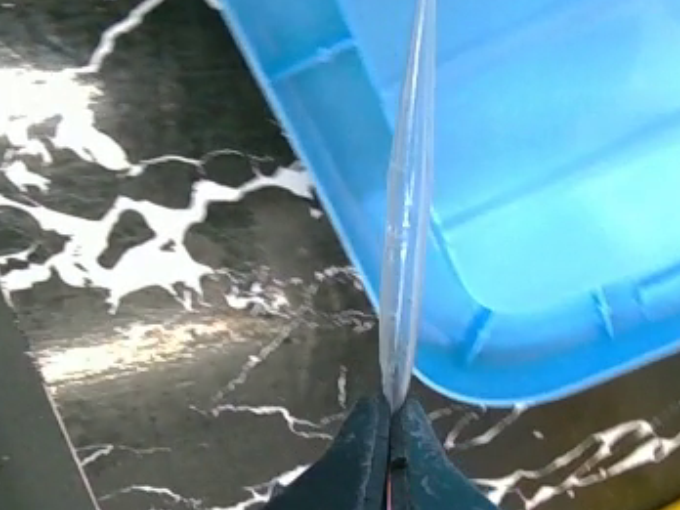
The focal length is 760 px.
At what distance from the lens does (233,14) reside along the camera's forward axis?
0.530 feet

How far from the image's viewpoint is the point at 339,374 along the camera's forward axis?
0.23 metres

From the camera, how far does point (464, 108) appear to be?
187mm

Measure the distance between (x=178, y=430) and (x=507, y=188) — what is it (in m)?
0.12

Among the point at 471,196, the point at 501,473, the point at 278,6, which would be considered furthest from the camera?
the point at 501,473

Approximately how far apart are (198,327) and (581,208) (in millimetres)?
110

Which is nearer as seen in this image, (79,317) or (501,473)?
(79,317)

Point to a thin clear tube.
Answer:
(413, 131)

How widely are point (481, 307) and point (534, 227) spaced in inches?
1.13

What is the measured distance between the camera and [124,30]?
171mm

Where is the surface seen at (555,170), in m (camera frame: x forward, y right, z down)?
(0.200, 0.057, -0.022)

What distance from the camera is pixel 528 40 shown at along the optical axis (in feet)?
0.59

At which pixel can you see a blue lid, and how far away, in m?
(649, 92), 0.194 m

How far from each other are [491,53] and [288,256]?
0.240 ft

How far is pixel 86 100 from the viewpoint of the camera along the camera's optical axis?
17.6cm

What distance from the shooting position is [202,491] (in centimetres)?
24.0

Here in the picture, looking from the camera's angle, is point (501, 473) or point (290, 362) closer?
point (290, 362)

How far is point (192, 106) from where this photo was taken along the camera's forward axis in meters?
0.18

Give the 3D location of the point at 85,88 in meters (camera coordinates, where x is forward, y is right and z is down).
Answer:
(0.175, -0.056, -0.036)
